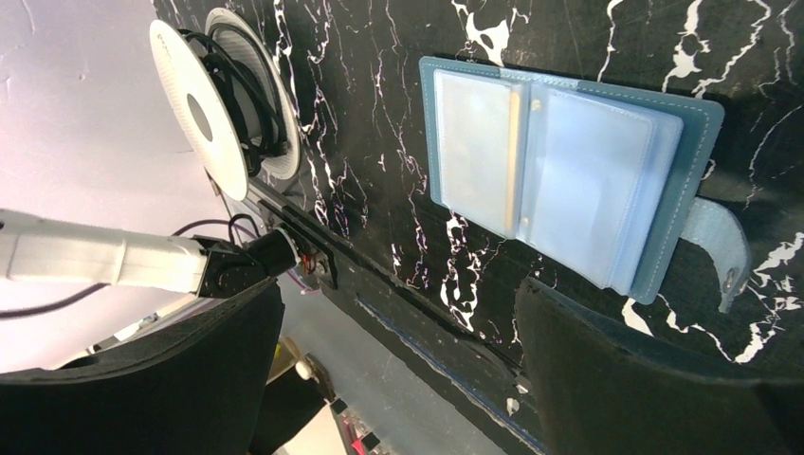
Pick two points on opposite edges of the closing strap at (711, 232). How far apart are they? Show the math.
Physical span ~ 4.0 cm
Edge pixels: (694, 199), (741, 288)
Apparent span = sqrt((741 - 694)**2 + (288 - 199)**2) = 101 px
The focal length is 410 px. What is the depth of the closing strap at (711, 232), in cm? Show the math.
Depth = focal length * physical span / apparent span = 410 * 4.0 / 101 = 16.2 cm
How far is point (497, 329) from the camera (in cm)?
33.3
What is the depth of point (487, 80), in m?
0.217
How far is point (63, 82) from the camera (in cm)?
58.5
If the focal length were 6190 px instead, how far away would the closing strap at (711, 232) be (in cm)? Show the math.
Depth = focal length * physical span / apparent span = 6190 * 4.0 / 101 = 245.1 cm
